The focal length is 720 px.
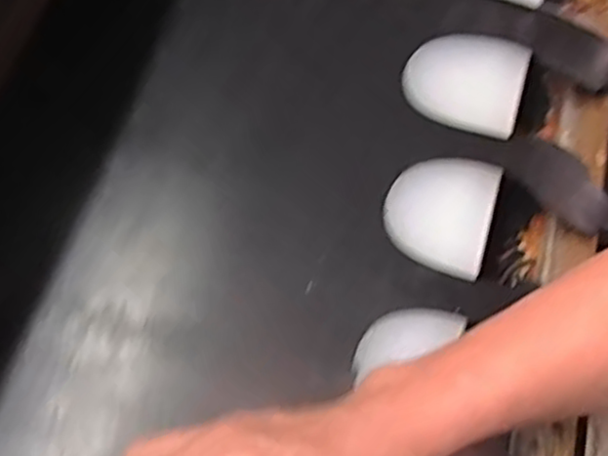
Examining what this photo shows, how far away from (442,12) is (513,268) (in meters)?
0.197

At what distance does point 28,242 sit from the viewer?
424 mm

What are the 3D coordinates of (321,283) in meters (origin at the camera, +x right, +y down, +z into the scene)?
(0.011, 0.034, 0.437)

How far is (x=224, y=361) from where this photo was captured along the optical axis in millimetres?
417

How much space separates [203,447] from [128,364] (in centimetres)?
9.5

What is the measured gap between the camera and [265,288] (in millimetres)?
435

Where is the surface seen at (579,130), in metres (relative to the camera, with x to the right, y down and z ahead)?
(0.198, -0.070, 0.520)

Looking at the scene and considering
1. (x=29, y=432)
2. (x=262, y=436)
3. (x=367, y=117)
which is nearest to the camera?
(x=262, y=436)

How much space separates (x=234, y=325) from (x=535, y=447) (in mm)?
189

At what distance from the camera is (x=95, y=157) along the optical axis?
456 millimetres

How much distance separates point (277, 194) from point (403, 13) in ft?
0.589

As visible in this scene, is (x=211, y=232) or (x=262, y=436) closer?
(x=262, y=436)

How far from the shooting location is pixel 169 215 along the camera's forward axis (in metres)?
0.448

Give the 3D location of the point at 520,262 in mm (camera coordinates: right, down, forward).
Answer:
(151, 24, 505)

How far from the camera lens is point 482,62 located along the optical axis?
0.506m

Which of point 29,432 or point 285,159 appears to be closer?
point 29,432

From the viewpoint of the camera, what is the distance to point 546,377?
1.169 ft

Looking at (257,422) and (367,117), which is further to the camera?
(367,117)

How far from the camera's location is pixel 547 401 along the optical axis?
354mm

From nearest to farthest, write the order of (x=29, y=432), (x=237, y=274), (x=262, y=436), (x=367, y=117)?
(x=262, y=436), (x=29, y=432), (x=237, y=274), (x=367, y=117)

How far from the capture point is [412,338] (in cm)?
41.2

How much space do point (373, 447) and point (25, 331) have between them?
21.0 centimetres

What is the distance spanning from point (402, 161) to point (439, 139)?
3.3 centimetres
